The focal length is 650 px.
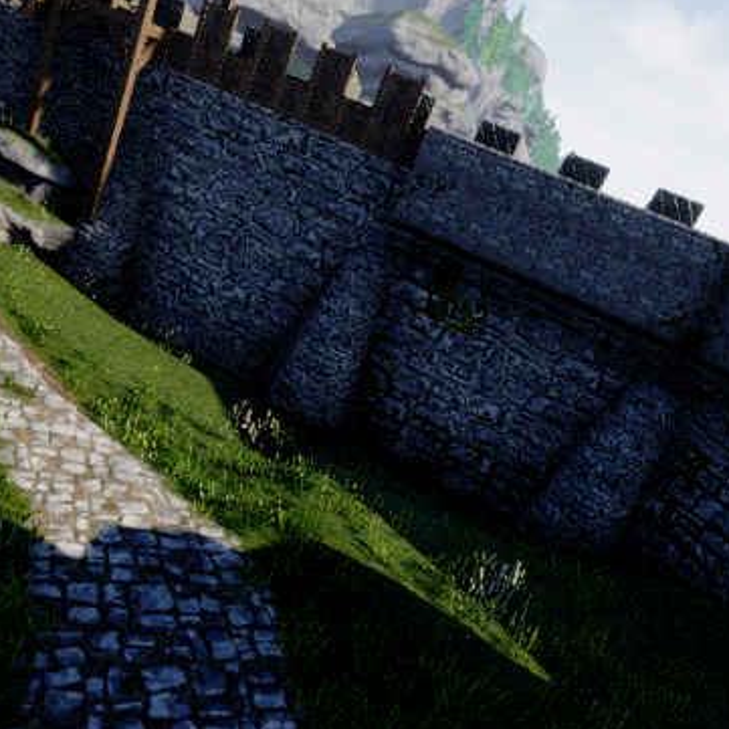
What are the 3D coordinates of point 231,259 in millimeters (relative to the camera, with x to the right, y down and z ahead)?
(-4186, -3297, 19857)

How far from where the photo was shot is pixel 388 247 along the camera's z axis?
60.0 ft

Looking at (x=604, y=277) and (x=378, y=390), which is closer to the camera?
(x=604, y=277)

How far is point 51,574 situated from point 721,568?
555 inches

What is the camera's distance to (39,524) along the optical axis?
282 inches

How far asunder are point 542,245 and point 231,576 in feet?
38.8

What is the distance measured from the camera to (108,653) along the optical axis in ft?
21.6

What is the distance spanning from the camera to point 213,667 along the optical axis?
6962 millimetres

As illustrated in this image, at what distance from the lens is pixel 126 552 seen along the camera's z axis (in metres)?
7.94

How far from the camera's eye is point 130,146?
19.8 metres

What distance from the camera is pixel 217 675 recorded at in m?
6.89

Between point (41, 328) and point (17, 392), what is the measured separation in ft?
16.0

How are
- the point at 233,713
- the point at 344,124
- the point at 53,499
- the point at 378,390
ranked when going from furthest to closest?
the point at 378,390
the point at 344,124
the point at 53,499
the point at 233,713

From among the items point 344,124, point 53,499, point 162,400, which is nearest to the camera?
point 53,499

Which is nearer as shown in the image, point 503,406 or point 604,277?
point 604,277

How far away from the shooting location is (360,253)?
1821 centimetres

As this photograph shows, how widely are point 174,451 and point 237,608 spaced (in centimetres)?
437

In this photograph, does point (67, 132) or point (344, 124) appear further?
point (67, 132)

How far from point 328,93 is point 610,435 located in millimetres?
11852

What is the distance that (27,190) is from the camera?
64.3ft

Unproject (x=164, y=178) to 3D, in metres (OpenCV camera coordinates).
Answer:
(-6.35, -5.90, 20.00)

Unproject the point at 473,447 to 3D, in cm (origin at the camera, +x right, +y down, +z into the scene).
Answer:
(307, 233, 1870)

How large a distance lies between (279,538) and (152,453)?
9.71ft
